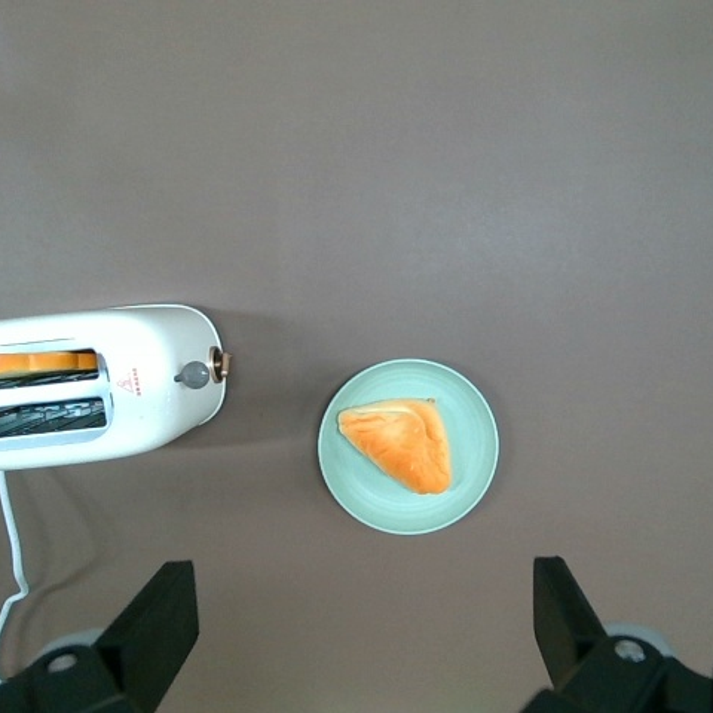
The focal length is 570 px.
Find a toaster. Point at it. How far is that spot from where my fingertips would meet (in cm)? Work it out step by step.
Where the fingertips would meet: at (370, 554), depth ≈ 15.5 cm
Toaster: at (150, 386), depth ≈ 48.3 cm
Forward = object depth − fingertip depth = 48.3 − 15.5 = 32.8 cm
Right of the fingertips ≈ -20.6 cm
Down from the fingertips ≈ -2.9 cm
Straight-line distance = √(forward² + right² + down²) = √(32.8² + (-20.6)² + (-2.9)²) = 38.8 cm
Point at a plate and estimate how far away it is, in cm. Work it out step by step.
Location: (367, 493)
Edge pixels: (318, 447), (498, 447)
Size in the image = 498 − 318 = 180 px
Actual size ≈ 20.2 cm
Distance = focal length × actual size / size in the image = 570 × 20.2 / 180 = 64.0 cm
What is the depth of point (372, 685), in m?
0.686
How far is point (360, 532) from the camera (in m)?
0.666
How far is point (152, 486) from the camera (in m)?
0.655
